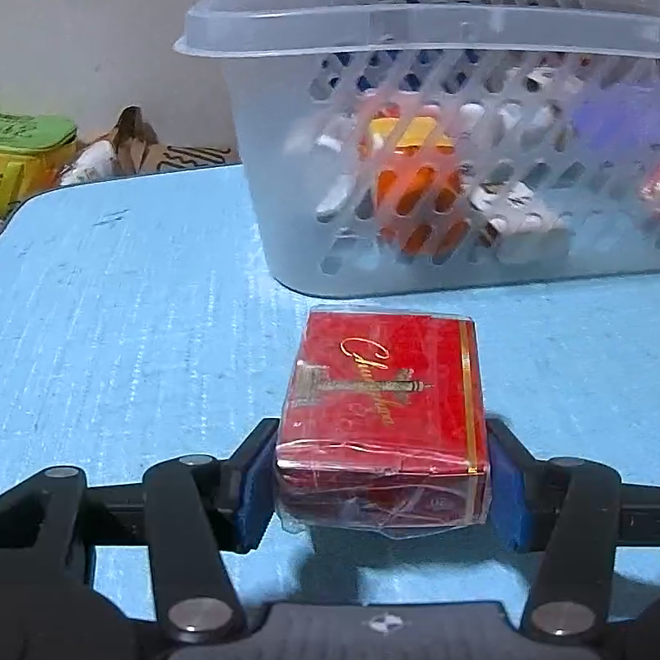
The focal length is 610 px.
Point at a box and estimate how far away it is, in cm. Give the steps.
Position in the image: (385, 418)
Edge pixels: (281, 419), (486, 428)
Apparent span = sqrt((486 - 281)^2 + (428 - 419)^2) = 205 px
Physical span: about 4.6 cm
Depth = focal length * physical span / apparent span = 610 * 4.6 / 205 = 13.7 cm
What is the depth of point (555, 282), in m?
0.283
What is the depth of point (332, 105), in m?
0.212
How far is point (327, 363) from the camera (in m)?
0.151
